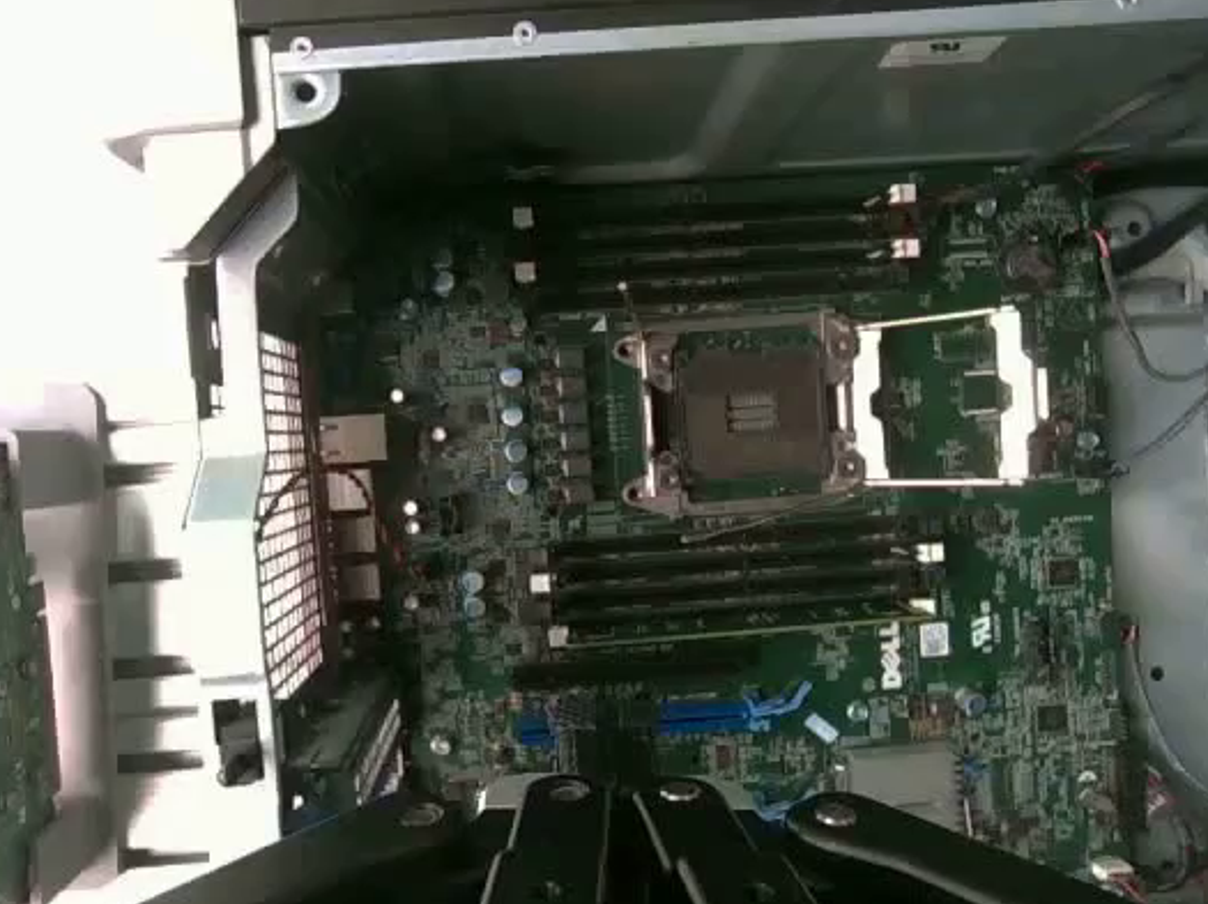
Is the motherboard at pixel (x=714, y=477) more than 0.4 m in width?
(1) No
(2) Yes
1
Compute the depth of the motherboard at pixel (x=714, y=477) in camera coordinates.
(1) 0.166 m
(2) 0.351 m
2
